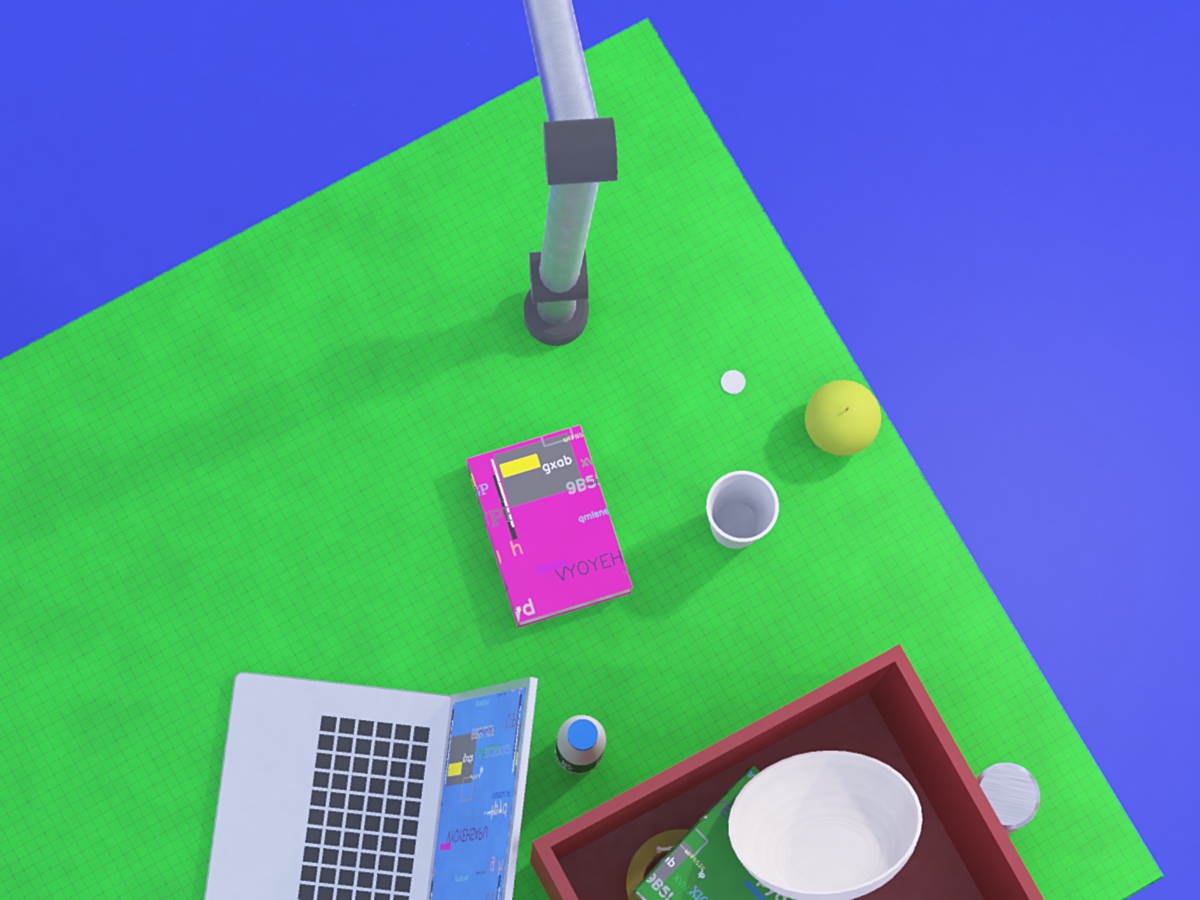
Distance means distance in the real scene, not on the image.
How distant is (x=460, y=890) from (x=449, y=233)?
0.704 metres

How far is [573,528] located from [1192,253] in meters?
1.430

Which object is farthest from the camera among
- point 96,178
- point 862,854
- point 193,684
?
point 96,178

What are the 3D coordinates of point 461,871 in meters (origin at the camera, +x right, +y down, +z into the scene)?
(-0.136, 0.414, 3.024)

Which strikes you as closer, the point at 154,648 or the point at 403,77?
the point at 154,648

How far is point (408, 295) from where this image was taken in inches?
127.75

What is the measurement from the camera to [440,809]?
3.107 m

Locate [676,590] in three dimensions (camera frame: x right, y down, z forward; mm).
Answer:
(79, 145, 3185)

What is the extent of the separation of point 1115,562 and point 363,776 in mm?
1413

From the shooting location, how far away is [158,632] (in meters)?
3.158

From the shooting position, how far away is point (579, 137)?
8.081ft

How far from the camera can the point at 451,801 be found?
308.3cm

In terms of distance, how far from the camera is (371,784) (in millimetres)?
3118

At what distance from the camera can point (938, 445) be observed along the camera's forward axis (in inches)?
165.00

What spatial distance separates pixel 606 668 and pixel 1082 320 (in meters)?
1.319

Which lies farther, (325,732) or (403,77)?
(403,77)

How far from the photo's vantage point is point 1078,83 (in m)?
4.311
